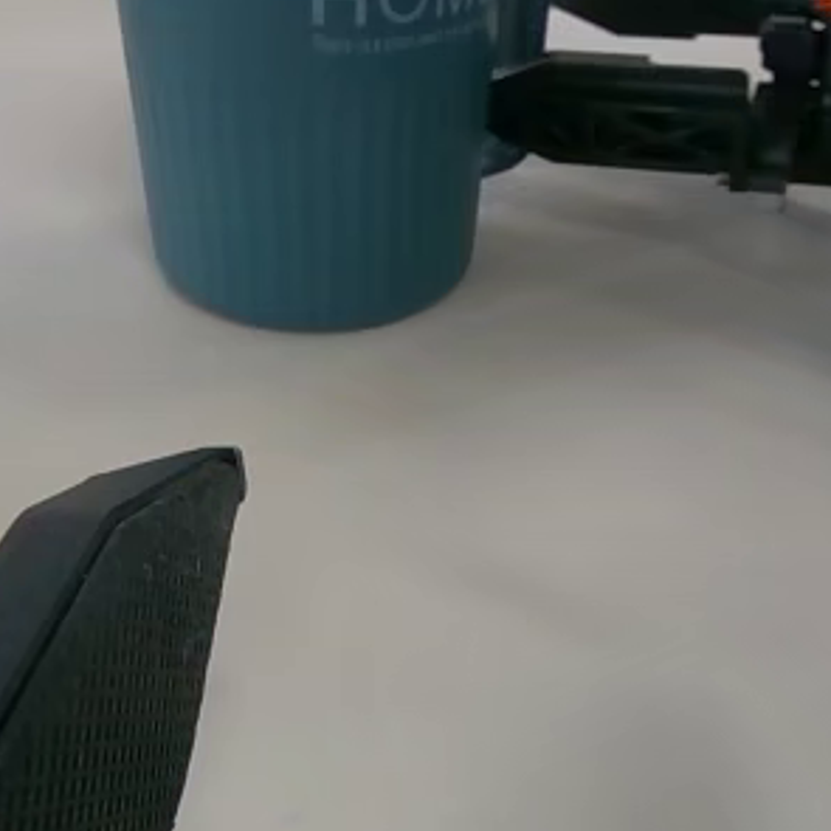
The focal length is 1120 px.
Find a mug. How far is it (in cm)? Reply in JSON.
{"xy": [319, 54], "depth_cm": 19.9}
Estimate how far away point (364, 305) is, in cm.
23.5
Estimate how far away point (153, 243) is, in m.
0.259
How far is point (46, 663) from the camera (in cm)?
6.5
